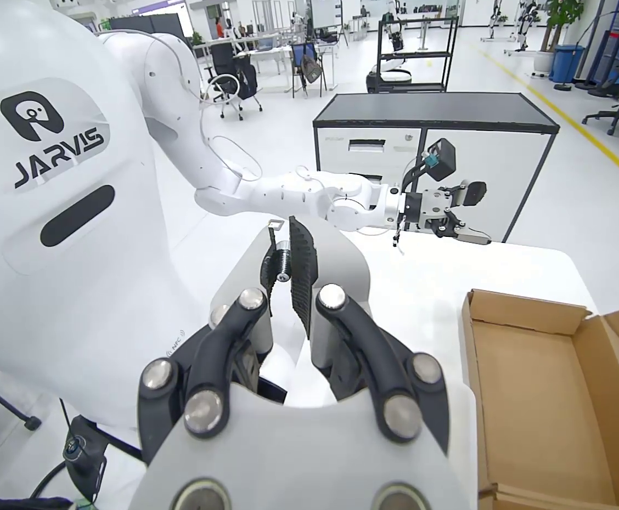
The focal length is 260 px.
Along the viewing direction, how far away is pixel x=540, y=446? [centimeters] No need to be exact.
Looks like 38 cm.

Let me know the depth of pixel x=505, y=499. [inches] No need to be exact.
Somewhere near 12 in.

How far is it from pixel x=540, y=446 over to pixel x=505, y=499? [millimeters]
approx 140 mm

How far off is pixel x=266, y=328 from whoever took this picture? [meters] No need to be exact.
About 0.09 m.

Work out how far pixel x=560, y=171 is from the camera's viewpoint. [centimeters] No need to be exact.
Roughly 203 cm from the viewpoint.

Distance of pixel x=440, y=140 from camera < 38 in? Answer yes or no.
yes

